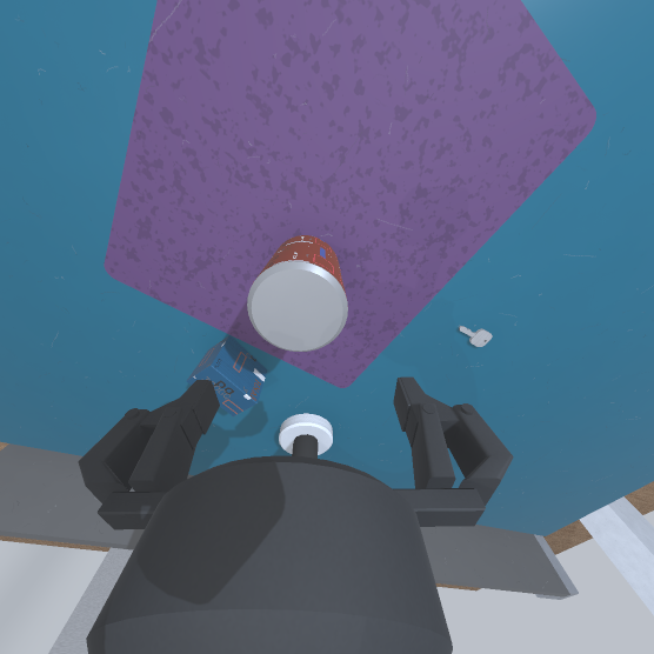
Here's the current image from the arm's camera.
> How far does the camera sit from the can at (299, 297)? [meters]
0.166
> How far is the box at (232, 375) from where the picture was taken? [meters]
0.274
> Is the key at (476, 336) more than 0.54 m from where the picture was taken?
No.
